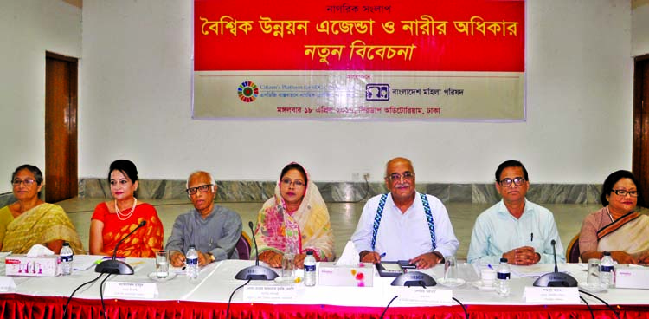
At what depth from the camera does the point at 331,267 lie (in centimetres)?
244

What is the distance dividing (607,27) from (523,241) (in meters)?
6.52

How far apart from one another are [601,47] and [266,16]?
473 cm

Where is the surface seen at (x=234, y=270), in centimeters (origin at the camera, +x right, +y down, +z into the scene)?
(-40, 49, 274)

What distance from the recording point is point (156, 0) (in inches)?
352

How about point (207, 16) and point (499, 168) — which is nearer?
point (499, 168)

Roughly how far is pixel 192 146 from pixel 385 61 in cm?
306

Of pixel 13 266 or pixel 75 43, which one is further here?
pixel 75 43

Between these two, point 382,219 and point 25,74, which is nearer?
point 382,219

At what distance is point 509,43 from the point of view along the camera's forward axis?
8633 millimetres

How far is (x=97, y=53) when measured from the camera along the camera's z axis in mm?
9023

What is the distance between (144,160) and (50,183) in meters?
1.31

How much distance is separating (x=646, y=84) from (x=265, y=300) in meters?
7.84

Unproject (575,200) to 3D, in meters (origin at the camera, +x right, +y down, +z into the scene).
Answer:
(3.57, 0.59, 8.84)

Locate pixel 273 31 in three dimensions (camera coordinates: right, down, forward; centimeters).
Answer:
(-73, -180, 873)

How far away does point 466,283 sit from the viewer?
2.49 m

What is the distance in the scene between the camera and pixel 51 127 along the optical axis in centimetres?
846

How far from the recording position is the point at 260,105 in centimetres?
883

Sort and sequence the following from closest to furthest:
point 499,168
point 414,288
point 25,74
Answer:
point 414,288
point 499,168
point 25,74

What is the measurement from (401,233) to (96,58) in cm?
701

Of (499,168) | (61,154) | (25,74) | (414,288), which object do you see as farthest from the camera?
(61,154)

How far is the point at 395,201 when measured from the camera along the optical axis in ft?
11.2

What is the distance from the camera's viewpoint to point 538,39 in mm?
8703
